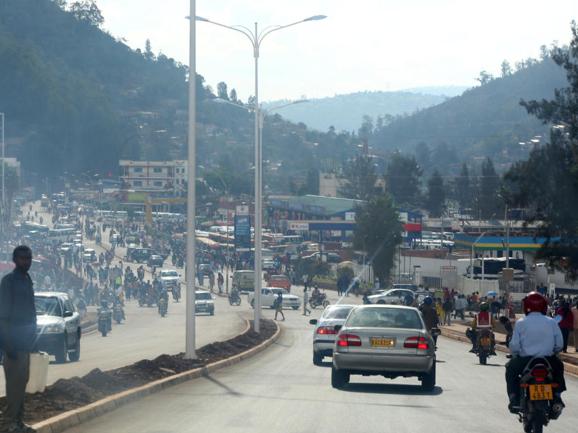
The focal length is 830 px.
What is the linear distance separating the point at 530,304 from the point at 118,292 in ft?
157

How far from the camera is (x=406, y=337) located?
1313 centimetres

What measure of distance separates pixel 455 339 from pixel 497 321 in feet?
23.9

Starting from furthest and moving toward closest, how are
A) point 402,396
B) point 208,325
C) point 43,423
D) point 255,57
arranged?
point 208,325 > point 255,57 > point 402,396 > point 43,423

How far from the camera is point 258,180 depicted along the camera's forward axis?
32961 mm

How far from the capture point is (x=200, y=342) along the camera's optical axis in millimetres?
27589

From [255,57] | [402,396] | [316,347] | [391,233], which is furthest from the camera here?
[391,233]

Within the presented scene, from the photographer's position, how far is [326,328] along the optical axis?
764 inches

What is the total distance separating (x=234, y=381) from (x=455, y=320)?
32.6m

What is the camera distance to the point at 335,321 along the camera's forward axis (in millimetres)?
19711

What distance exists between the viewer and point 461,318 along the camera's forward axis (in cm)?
4497

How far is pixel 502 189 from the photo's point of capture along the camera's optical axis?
167ft

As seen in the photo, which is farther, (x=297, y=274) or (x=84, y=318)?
(x=297, y=274)

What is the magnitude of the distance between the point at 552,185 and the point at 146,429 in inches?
1829

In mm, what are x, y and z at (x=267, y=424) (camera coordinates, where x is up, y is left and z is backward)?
(-2376, 240, -9428)

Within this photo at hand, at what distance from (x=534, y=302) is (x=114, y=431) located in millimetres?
4654

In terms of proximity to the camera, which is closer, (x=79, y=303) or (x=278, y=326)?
(x=278, y=326)

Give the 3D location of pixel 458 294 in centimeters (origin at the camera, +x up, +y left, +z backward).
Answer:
(-440, -952, -4654)

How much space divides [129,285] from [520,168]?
29.5m

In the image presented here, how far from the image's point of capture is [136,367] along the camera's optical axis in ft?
47.6

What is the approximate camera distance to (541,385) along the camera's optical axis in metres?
8.13

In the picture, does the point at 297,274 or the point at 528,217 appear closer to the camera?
the point at 528,217

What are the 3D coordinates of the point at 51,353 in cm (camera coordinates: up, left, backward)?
(-309, 534, -1857)
